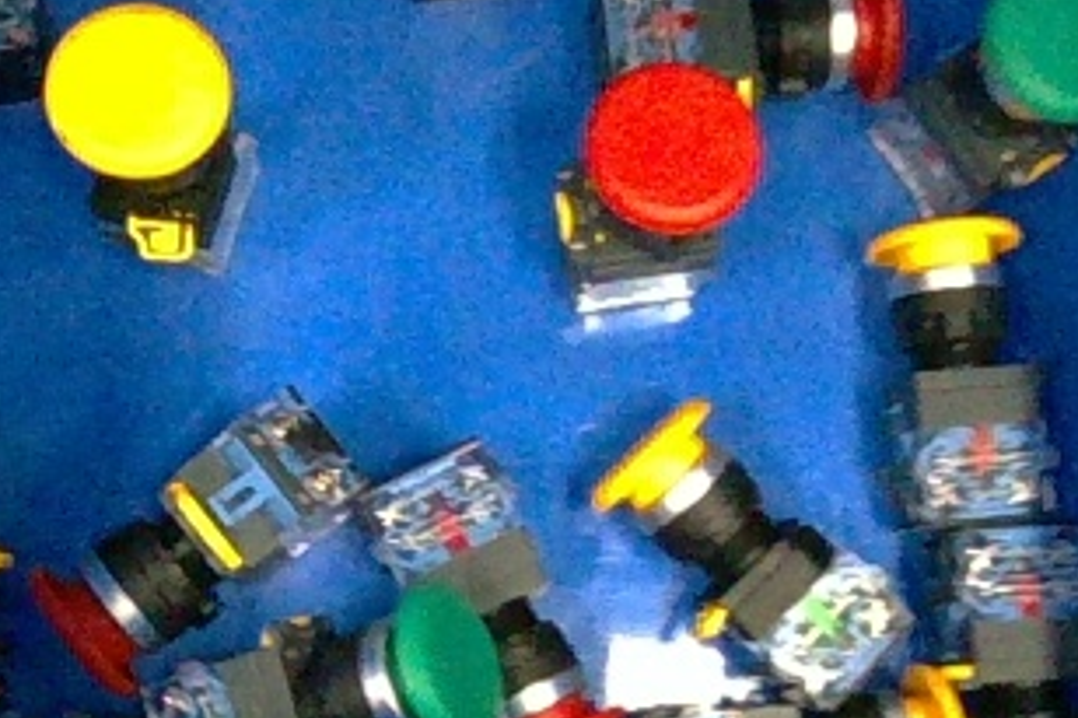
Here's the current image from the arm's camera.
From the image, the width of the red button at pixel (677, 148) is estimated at 1.5 inches.
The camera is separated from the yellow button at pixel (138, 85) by 11.5 inches.
